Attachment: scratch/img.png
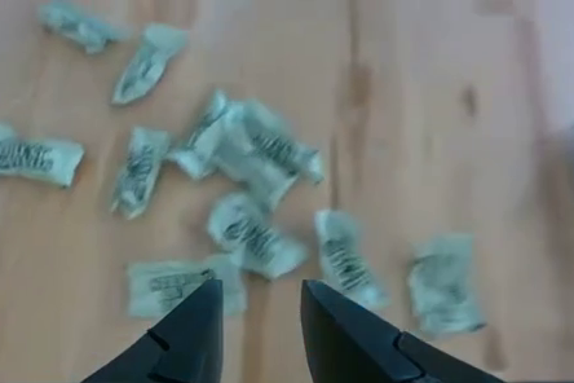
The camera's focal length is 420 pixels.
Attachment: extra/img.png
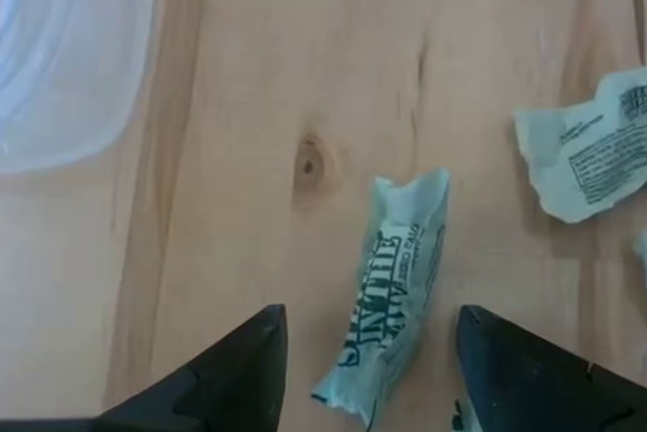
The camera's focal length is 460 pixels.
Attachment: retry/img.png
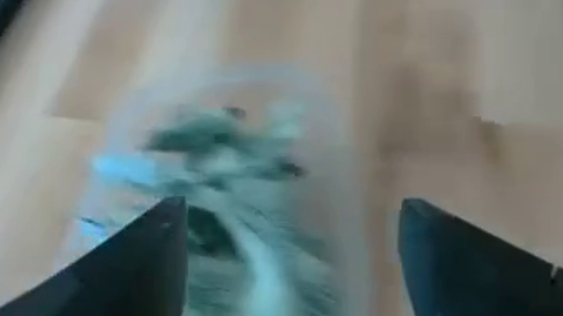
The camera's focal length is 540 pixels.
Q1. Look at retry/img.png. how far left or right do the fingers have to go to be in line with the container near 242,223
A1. 0.5 inches left

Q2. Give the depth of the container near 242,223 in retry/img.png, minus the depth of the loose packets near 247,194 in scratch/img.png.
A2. -1.7 inches

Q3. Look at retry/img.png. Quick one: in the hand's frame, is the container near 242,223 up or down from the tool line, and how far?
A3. 1.5 inches down

